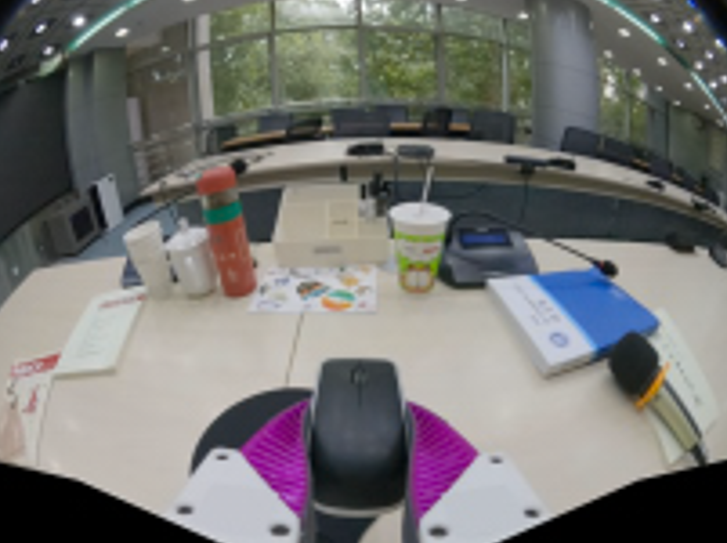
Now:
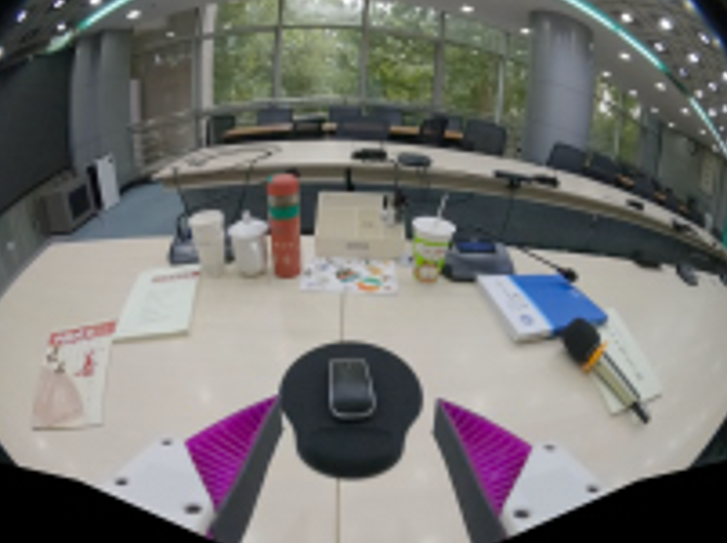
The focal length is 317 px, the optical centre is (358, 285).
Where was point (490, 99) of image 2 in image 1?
[496, 92]
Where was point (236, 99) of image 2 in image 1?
[241, 110]
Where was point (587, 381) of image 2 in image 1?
[641, 423]
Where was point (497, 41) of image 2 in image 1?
[496, 31]
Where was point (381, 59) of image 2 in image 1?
[384, 61]
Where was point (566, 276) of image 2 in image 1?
[603, 271]
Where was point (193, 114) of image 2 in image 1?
[194, 127]
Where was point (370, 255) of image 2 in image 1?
[345, 260]
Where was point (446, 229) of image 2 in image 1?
[437, 217]
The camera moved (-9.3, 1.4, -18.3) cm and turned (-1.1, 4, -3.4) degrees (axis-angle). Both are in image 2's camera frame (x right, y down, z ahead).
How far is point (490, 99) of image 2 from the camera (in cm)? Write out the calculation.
Same point in image 1: (496, 92)
Lens distortion: too large to triangulate
Estimated depth ≈ 471.1 cm
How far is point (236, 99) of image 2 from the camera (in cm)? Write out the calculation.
Same point in image 1: (241, 110)
Lens distortion: too large to triangulate
Estimated depth ≈ 435.8 cm
